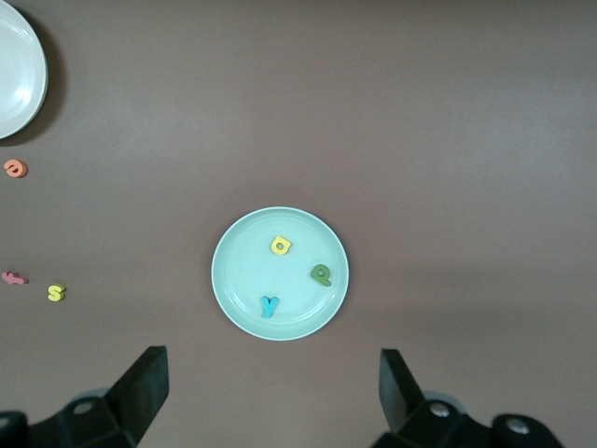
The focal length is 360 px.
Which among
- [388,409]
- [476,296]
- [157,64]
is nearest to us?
[388,409]

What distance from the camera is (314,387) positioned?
0.569 m

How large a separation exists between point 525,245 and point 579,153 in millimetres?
152

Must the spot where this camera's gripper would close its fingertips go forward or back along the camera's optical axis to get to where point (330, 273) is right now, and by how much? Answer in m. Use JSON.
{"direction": "forward", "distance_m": 0.374}

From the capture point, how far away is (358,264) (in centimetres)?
54.4

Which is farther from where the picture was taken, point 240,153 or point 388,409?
point 240,153

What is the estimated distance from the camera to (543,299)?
54.8cm

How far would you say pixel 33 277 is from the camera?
553 mm

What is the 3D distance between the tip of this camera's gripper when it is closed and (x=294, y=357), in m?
0.426

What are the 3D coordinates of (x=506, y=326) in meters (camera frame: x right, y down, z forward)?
(0.317, 0.156, 0.553)

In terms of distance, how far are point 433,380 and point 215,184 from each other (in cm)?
45.4

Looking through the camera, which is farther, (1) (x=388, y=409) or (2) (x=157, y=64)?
(2) (x=157, y=64)

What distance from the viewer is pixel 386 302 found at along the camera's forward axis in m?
0.551

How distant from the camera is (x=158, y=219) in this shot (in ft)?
1.771

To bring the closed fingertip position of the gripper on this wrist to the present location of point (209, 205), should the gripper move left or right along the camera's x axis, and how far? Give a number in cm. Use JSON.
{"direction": "left", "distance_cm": 12.5}

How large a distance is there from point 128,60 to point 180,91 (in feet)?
0.282

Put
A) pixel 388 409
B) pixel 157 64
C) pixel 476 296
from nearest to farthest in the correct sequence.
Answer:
pixel 388 409 < pixel 157 64 < pixel 476 296

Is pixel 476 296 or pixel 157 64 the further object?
pixel 476 296

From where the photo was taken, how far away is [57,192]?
0.537 m

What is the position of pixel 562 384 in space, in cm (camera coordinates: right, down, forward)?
(41.3, 25.0, 56.3)

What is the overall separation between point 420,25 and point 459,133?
0.162m

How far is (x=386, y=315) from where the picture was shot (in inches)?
21.79

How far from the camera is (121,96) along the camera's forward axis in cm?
51.9

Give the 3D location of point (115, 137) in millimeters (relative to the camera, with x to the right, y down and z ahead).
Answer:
(-272, -129, 526)

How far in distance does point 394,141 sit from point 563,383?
46.5 centimetres

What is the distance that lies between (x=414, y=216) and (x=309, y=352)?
0.264 m

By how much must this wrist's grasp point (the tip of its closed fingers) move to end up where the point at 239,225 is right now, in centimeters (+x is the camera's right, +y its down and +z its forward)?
(-7.7, -6.0, 35.2)
